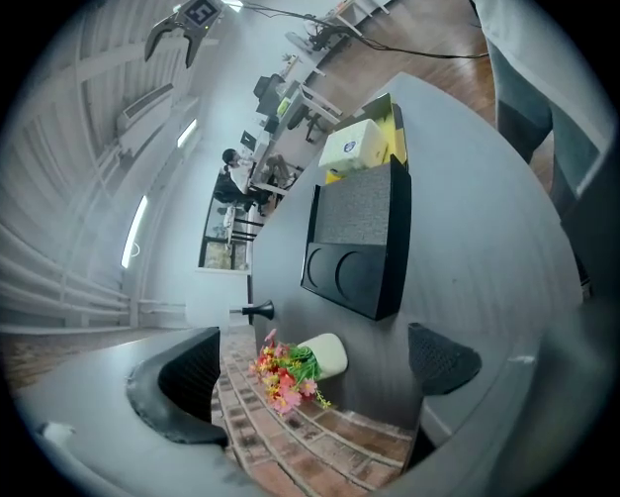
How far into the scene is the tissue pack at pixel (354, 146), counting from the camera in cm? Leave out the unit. 23.9
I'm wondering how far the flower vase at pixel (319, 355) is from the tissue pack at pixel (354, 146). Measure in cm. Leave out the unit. 42.0
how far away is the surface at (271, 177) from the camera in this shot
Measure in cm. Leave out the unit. 213.0
